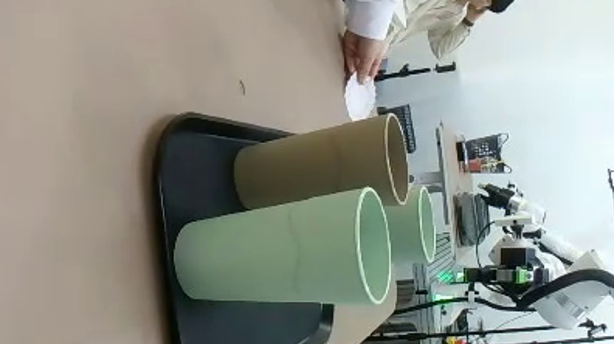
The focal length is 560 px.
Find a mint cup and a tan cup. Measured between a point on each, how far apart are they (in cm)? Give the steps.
Mint cup: pixel (320, 248), depth ≈ 38.4 cm
Tan cup: pixel (354, 155), depth ≈ 48.6 cm
Difference in the image plane ≈ 8.5 cm
Depth difference = 48.6 - 38.4 = 10.2 cm
Total distance = √(difference in the image plane² + depth difference²) = √(8.5² + 10.2²) = 13.3 cm
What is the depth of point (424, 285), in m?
2.40
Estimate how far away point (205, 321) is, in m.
0.47
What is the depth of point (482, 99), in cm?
339.5
